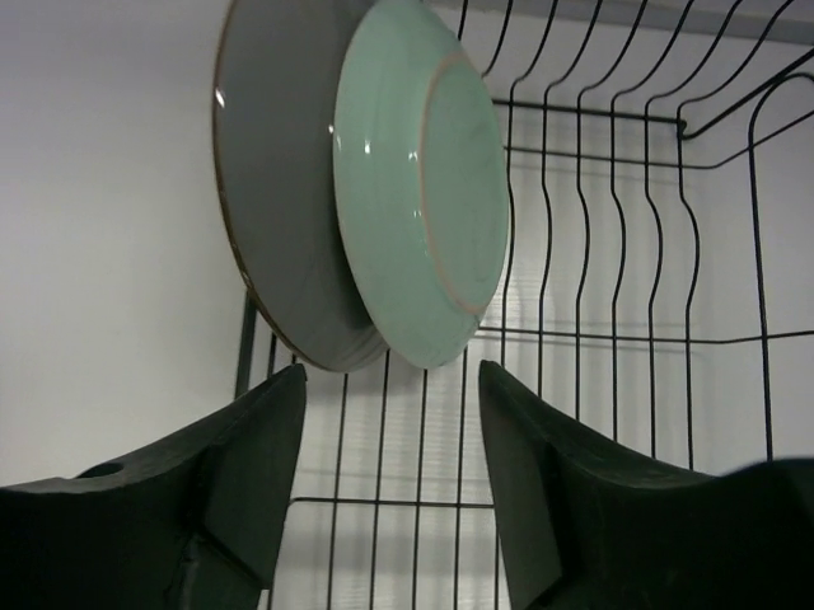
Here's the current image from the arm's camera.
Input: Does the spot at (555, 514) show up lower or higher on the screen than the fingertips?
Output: lower
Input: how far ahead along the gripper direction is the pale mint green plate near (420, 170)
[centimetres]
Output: 10.9 cm
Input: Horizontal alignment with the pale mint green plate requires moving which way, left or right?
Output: right
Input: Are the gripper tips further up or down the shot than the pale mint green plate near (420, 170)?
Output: down
